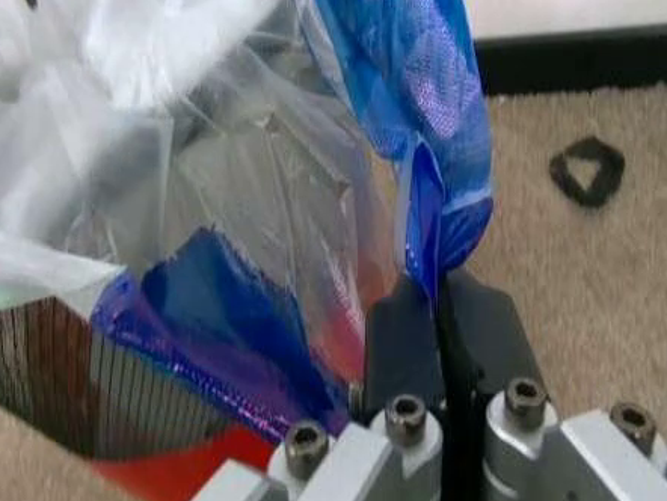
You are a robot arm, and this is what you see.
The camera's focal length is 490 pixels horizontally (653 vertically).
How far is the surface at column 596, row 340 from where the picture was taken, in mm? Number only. 344
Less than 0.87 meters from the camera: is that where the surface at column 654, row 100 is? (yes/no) Yes
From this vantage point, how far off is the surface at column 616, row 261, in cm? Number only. 37.4
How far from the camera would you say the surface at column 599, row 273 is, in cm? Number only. 37.3
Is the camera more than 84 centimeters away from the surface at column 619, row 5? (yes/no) No
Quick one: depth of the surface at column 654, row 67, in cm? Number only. 44.5
